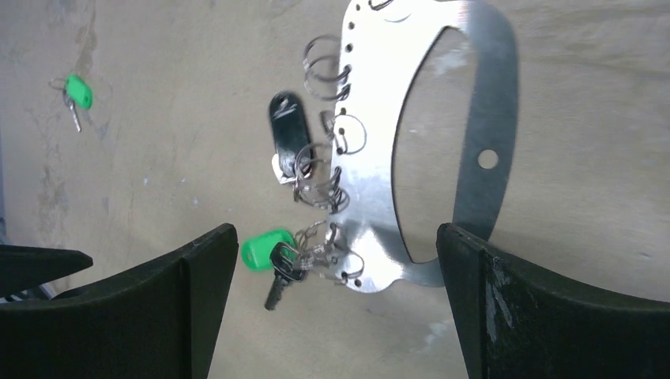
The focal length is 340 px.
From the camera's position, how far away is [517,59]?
0.425 feet

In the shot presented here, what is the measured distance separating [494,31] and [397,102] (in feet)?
0.156

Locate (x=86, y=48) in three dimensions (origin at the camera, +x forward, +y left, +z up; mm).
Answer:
(323, 243, 140)

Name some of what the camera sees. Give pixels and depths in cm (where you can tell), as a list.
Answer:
- keyring (367, 158)
- green tag (267, 247): 20.6 cm
- black tag (288, 130): 19.4 cm

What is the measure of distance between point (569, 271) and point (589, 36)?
0.276 ft

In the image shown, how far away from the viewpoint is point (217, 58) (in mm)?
223

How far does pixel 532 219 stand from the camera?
0.133 metres

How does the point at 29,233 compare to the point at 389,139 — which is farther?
the point at 29,233

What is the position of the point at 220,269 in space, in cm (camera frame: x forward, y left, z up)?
(12.7, 4.5, -2.8)

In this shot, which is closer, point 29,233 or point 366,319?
point 366,319

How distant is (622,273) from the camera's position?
0.391 ft

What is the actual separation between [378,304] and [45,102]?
45.5 centimetres

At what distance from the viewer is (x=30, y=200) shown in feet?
1.518

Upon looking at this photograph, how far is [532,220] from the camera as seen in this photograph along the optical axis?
133 mm

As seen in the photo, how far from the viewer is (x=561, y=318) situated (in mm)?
67

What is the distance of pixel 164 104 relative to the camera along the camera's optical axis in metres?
0.261

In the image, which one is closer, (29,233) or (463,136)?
(463,136)

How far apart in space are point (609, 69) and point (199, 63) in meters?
0.228
